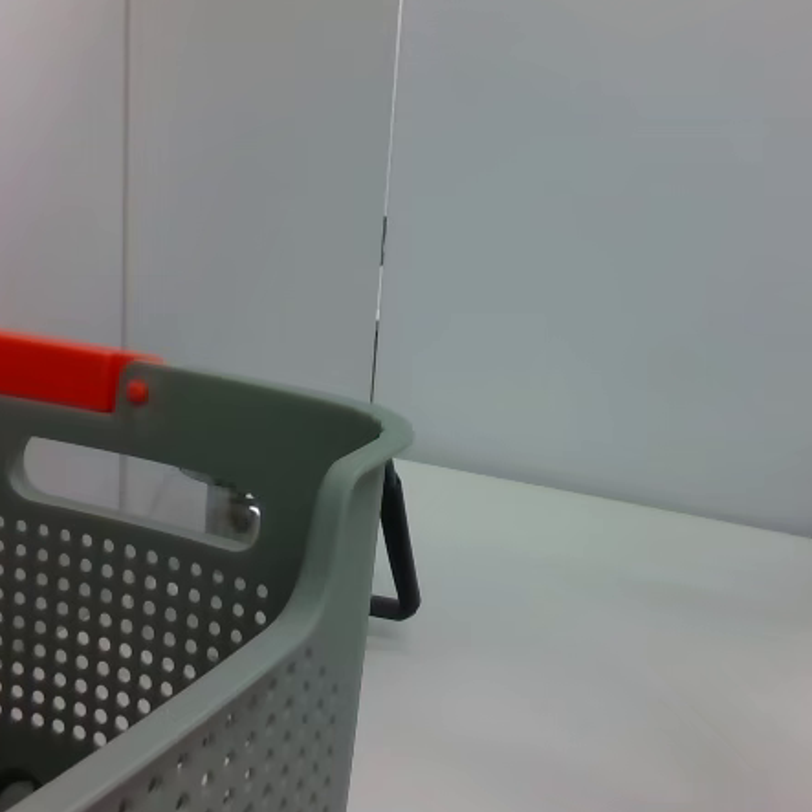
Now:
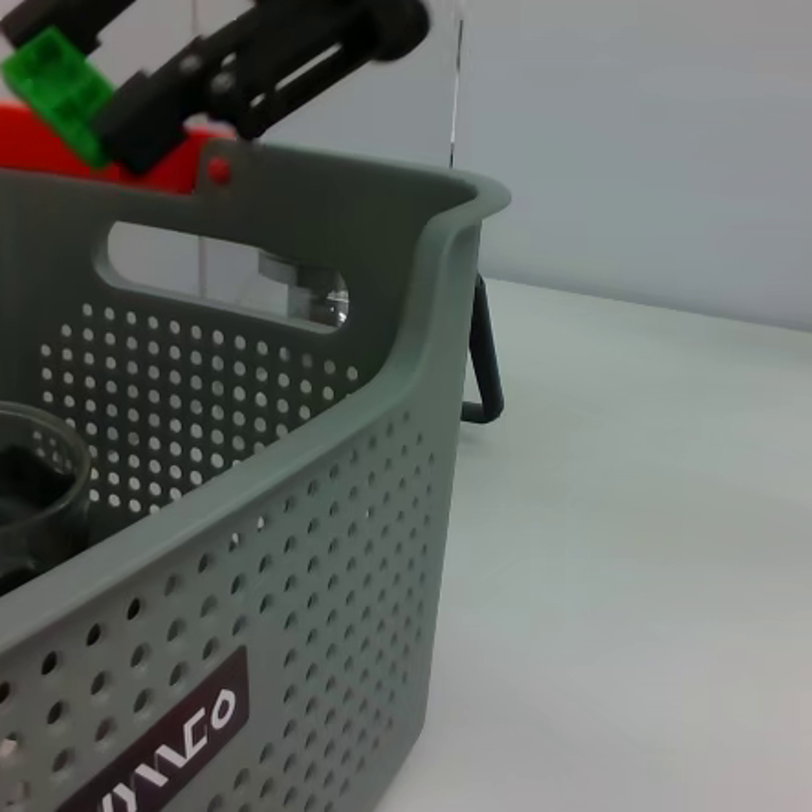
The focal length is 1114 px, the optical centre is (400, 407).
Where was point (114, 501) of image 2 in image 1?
[16, 715]
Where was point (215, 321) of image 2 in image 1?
[128, 535]
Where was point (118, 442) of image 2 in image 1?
[23, 654]
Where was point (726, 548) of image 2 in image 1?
[636, 754]
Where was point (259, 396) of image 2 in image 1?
[169, 611]
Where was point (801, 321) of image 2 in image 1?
[710, 509]
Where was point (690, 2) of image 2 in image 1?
[596, 212]
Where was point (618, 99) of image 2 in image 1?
[532, 297]
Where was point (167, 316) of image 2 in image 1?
[80, 529]
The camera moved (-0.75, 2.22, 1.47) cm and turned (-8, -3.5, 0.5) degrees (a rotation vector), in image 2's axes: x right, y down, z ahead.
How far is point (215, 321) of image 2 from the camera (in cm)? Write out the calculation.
Match in image 1: (128, 535)
Lens distortion: small
Corrected for the turn = (128, 535) rotated by (8, 3.5, -0.5) degrees = (201, 380)
Shift in y = 380 - 321 = 59 px
Pixels from centre = 380 - 407 = -27 px
Depth = (focal length * move down - pixels from centre * move ahead) / shift = (1114 * 2.22 - (-27) * 1.47) / 59 = (2473.08 - (-39.69)) / 59 = 2512.77 / 59 = 42.6 cm
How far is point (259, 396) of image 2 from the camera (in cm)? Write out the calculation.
Match in image 1: (169, 611)
Lens distortion: small
Corrected for the turn = (169, 611) rotated by (8, 3.5, -0.5) degrees = (243, 454)
Shift in y = 454 - 396 = 58 px
Pixels from centre = 454 - 407 = 47 px
Depth = (focal length * move down - pixels from centre * move ahead) / shift = (1114 * 2.22 - 47 * 1.47) / 58 = (2473.08 - 69.09) / 58 = 2403.99 / 58 = 41.4 cm
